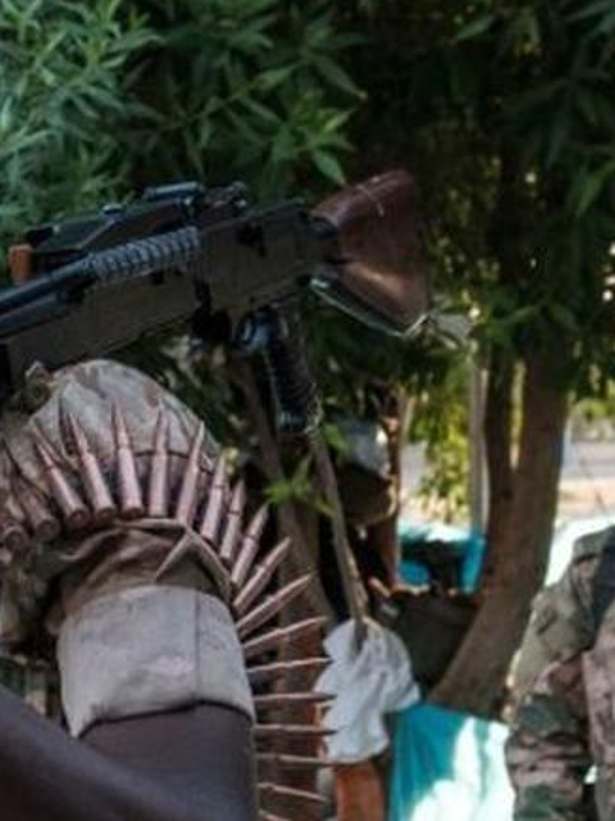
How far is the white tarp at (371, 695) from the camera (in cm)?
630.9
